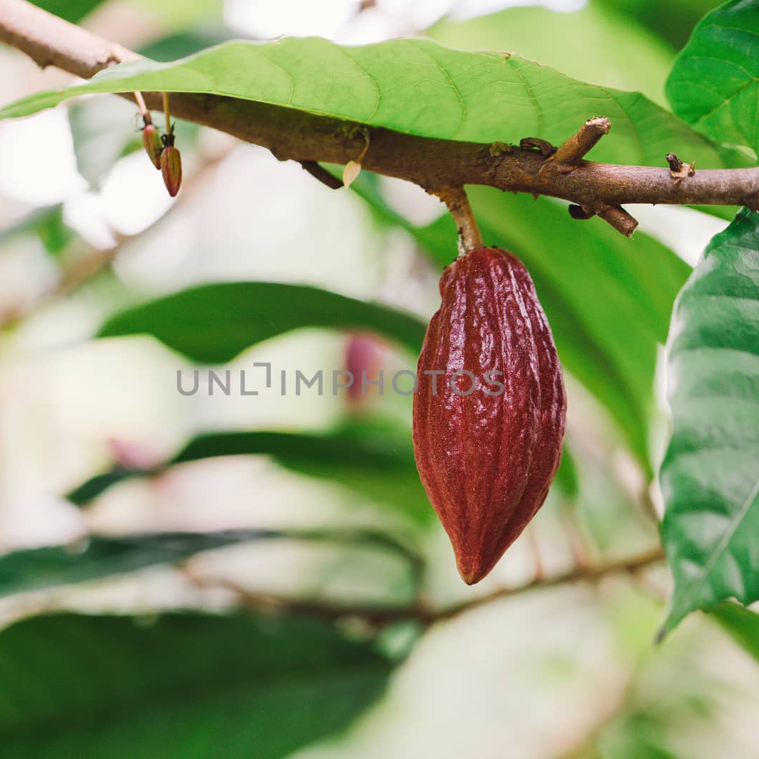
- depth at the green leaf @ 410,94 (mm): 385
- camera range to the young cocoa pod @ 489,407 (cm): 39.4
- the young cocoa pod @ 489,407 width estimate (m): 0.055
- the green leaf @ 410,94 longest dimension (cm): 24.7
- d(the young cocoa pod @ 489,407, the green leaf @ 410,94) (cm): 11.2
